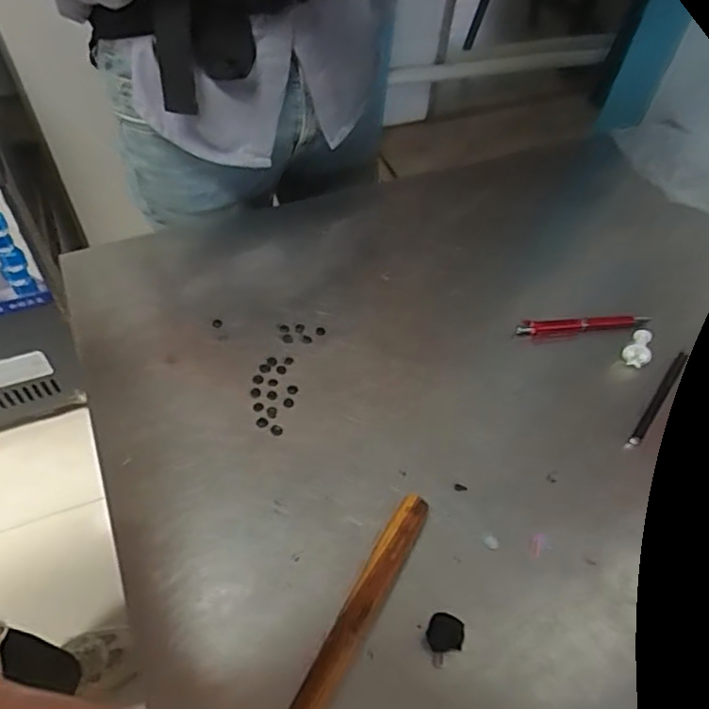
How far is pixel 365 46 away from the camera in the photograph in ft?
1.847

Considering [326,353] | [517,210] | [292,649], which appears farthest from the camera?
[517,210]

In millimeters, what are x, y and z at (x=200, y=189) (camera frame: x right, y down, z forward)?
(-159, -170, 621)

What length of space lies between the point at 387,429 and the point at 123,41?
39.9cm

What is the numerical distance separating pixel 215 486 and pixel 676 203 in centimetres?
54.6

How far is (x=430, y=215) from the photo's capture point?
629 millimetres

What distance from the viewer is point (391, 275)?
0.584m

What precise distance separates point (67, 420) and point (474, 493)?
1.065 meters

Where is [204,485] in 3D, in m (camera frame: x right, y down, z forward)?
(-0.115, 0.100, 0.460)

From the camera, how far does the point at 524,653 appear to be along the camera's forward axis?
40.4 centimetres

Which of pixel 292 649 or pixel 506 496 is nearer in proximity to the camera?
pixel 292 649

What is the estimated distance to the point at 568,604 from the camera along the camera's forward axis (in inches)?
16.67

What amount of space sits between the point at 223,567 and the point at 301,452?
0.103 meters

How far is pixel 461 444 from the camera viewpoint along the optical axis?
1.600 feet

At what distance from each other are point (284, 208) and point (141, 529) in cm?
35.2

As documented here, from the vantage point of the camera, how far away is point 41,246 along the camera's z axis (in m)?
0.967

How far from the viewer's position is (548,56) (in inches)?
64.36

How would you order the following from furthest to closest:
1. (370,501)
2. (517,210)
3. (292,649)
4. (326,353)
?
(517,210) > (326,353) > (370,501) > (292,649)

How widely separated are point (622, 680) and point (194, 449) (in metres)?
0.342

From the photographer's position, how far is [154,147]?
579mm

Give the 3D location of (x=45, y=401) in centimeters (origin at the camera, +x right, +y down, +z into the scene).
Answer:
(-63.5, 9.6, 123.7)

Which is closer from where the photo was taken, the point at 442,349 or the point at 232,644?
the point at 232,644

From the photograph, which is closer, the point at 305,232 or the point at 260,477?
the point at 260,477
